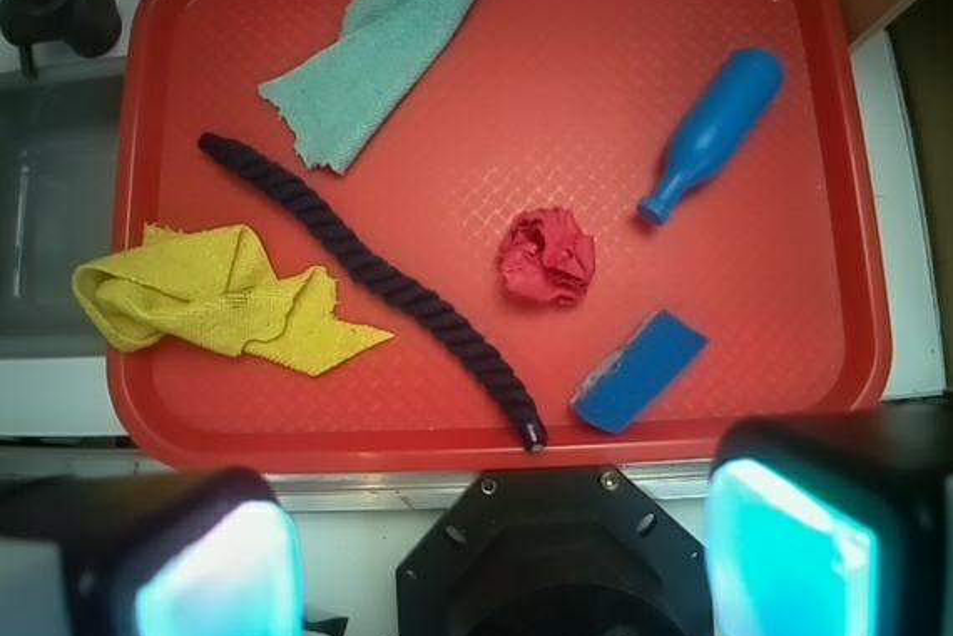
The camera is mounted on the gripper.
Measured across, the blue sponge located at <639, 369> comes to 3 cm.
The true length of the blue sponge located at <639, 369>, not its pixel size, is 7 cm.
Out of the red tray located at <803, 121> and the crumpled red cloth located at <547, 255>, the one further from the camera is the red tray.
The crumpled red cloth located at <547, 255> is approximately 5 cm in width.
The blue sponge located at <639, 369> sits 27 cm from the camera.
The picture puts the teal cloth located at <377, 52> at a depth of 30 cm.
